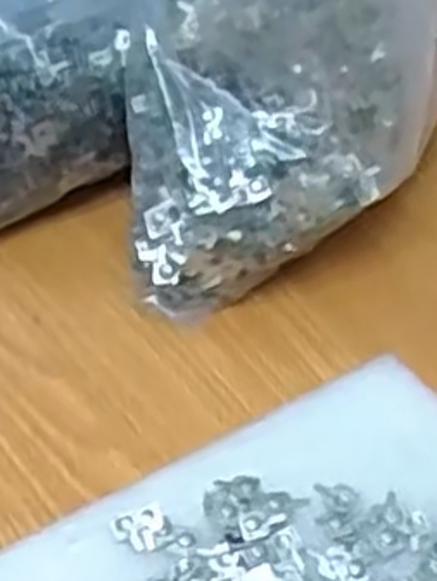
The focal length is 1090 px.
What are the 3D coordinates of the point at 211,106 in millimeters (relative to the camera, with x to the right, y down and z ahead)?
(-2, -68, 404)

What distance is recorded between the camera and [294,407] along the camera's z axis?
0.369m

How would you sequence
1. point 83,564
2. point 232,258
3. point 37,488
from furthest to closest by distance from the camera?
point 232,258 → point 37,488 → point 83,564

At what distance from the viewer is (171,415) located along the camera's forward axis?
1.257 feet

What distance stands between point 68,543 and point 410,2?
9.69 inches

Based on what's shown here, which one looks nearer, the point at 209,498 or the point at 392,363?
the point at 209,498

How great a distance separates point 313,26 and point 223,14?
0.117ft

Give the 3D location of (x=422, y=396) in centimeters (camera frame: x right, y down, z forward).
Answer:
(7.0, 3.7, 37.2)

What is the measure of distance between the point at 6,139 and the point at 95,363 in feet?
0.319

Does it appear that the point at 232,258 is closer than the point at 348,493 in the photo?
No

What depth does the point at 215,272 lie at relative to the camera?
0.407m

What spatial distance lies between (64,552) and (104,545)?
12 mm

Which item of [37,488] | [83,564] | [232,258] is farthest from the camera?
[232,258]

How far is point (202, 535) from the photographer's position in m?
0.331

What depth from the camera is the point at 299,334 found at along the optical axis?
0.414 metres

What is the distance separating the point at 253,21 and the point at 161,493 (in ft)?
0.616

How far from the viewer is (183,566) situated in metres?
0.323

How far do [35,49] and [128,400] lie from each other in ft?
0.464

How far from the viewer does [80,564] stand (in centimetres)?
32.5

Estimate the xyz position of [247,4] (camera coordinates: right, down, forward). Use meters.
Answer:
(0.011, -0.109, 0.418)

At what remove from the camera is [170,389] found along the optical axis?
0.393 meters

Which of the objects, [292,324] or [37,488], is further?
[292,324]

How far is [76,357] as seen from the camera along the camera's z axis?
405 mm
